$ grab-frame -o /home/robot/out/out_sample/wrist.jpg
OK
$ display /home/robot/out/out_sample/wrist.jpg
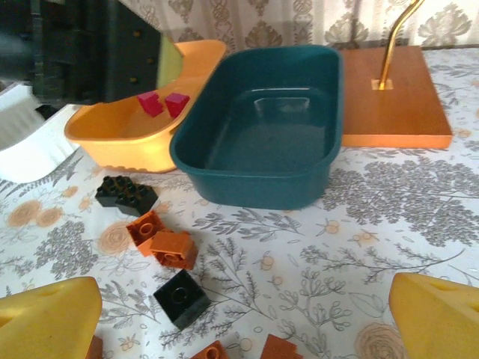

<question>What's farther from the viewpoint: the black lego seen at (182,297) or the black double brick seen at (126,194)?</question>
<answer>Farther: the black double brick</answer>
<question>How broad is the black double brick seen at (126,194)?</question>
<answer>The black double brick seen at (126,194): about 3.6cm.</answer>
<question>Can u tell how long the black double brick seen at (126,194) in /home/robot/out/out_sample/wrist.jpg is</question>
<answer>It's 6.6cm long.</answer>
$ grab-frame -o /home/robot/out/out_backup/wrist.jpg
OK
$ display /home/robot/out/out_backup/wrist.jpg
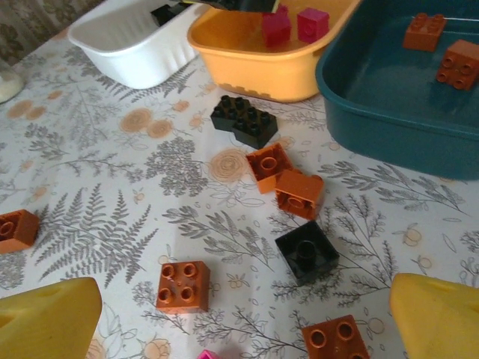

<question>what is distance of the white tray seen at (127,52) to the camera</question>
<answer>Approximately 32.4cm.</answer>
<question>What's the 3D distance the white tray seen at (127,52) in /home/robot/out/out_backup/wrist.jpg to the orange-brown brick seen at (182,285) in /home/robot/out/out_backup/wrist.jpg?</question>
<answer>Just about 26.3cm.</answer>
